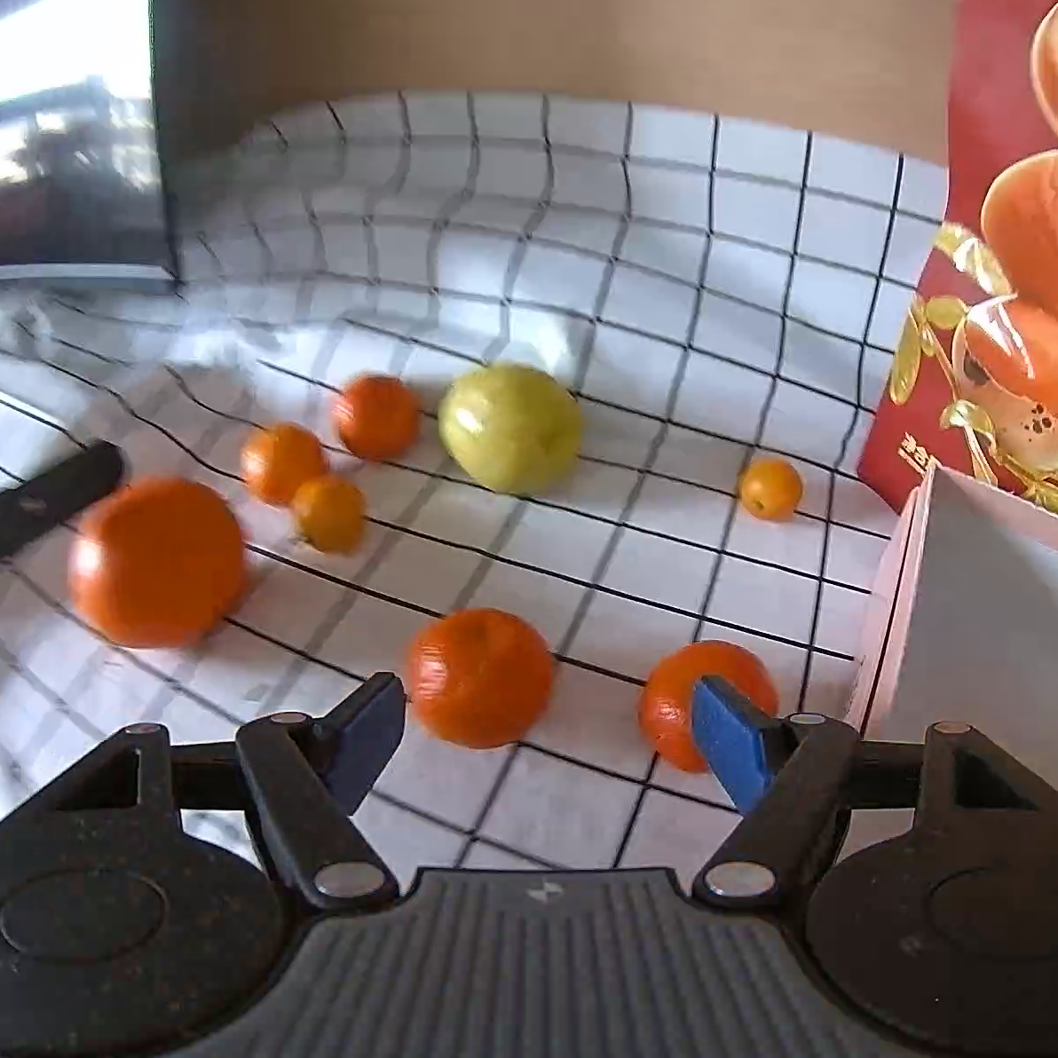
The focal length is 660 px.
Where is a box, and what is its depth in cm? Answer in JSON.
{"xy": [1014, 621], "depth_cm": 24.1}
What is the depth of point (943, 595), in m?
0.256
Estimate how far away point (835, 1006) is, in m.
0.038
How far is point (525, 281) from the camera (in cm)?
32.4
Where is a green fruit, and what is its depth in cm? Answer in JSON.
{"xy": [510, 425], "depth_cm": 28.7}
